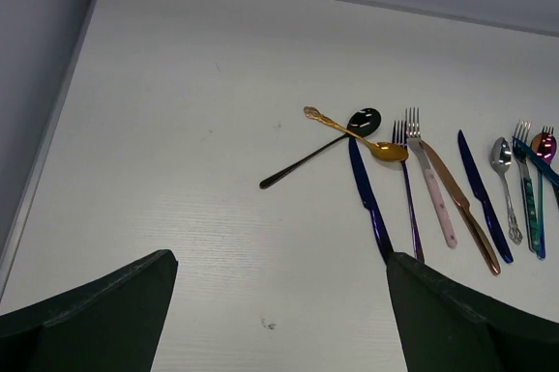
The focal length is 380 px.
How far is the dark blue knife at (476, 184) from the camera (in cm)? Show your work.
Real size ≈ 19.9 cm
Opposite edges: (457, 137), (508, 262)
Size in pixels = √((508 − 457)² + (262 − 137)²) = 135 px
Depth = focal length × real size / size in pixels = 380 × 19.9 / 135 = 56.0 cm
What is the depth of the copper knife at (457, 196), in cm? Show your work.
Real size ≈ 20.1 cm
Opposite edges: (430, 146), (499, 271)
Size in pixels = √((499 − 430)² + (271 − 146)²) = 143 px
Depth = focal length × real size / size in pixels = 380 × 20.1 / 143 = 53.4 cm
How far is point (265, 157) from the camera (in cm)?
50.9
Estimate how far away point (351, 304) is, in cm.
45.0
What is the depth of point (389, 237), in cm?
49.3
